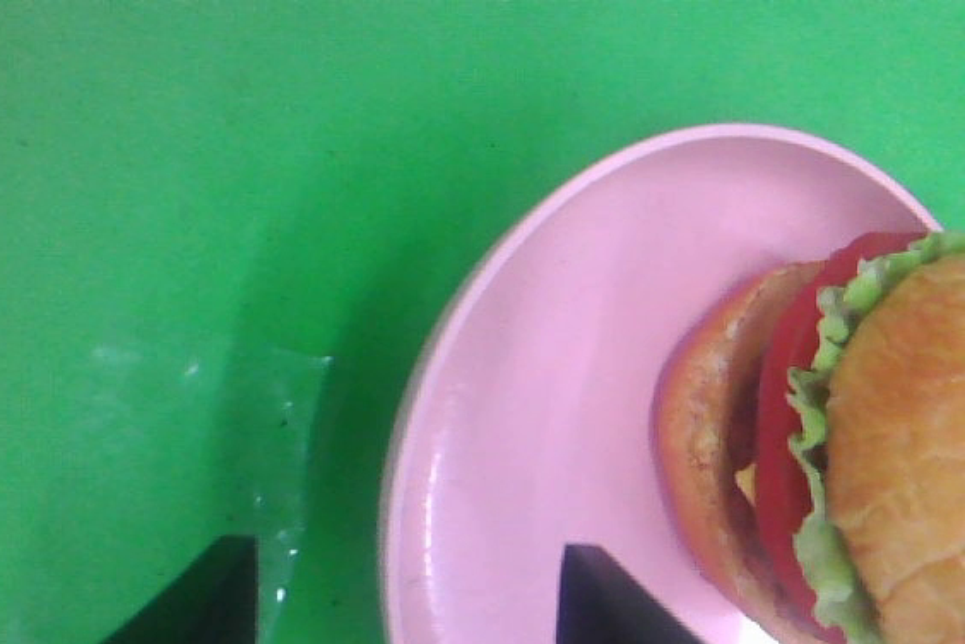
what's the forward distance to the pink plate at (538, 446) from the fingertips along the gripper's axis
10.6cm.

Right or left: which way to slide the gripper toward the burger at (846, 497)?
Right.

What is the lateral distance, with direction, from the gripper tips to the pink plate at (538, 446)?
Right 3.4cm.

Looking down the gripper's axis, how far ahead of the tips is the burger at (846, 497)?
6.8cm.

